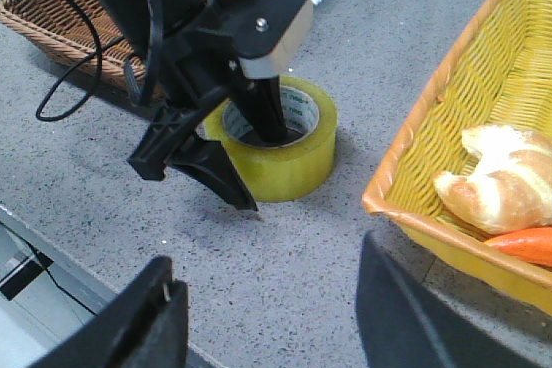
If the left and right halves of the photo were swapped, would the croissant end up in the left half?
Yes.
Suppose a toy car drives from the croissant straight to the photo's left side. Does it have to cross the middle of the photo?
Yes.
